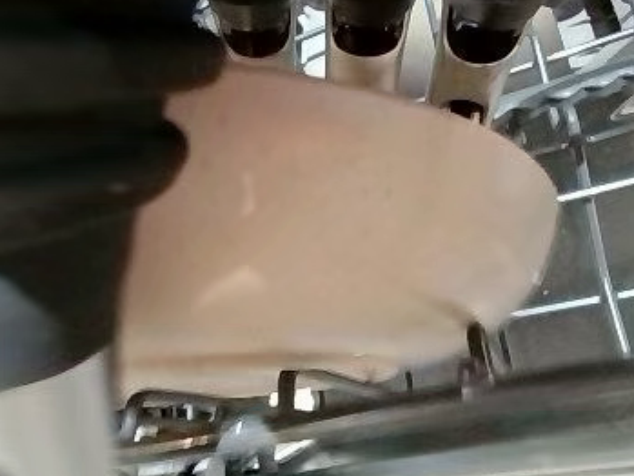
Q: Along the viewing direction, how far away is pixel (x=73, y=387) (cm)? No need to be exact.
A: That's 7 cm.
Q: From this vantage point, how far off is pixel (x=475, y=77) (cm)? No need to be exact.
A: Maybe 12 cm.
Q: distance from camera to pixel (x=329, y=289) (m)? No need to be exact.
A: 0.10 m, roughly.
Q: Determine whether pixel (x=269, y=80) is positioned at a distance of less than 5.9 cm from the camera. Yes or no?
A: No.
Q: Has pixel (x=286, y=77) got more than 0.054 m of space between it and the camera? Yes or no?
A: Yes.
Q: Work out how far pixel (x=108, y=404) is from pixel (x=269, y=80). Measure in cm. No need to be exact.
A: Roughly 5 cm in a straight line.
